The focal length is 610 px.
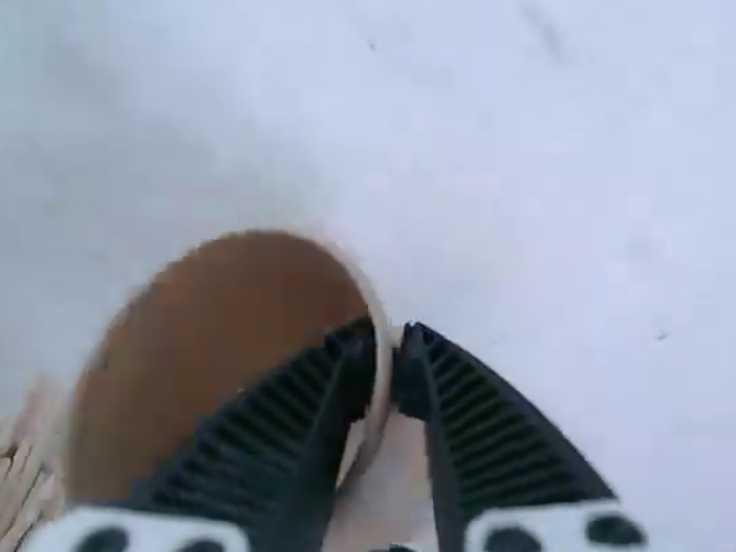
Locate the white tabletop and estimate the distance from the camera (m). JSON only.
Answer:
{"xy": [566, 140], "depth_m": 0.154}

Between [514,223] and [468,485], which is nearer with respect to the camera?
[468,485]

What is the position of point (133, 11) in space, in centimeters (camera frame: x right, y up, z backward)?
(-5.5, 6.2, -14.5)

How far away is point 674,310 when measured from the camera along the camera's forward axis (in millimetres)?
181

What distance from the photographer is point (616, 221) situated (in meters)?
0.166

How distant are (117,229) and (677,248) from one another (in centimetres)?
16.0

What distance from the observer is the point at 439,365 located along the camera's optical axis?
11.2 centimetres

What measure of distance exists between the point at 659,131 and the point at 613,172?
1.4cm

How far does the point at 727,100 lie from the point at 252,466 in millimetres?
136

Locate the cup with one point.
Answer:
(215, 342)

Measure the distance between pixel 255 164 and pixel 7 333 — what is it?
0.109 metres

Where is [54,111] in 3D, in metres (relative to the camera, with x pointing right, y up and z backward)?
(-0.082, 0.043, -0.162)

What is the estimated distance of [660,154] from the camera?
0.154 meters

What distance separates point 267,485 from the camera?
0.090 meters

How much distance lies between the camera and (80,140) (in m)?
0.166

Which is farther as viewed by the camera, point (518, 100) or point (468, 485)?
point (518, 100)

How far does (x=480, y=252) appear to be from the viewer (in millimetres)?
175

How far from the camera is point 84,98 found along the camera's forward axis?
159 mm
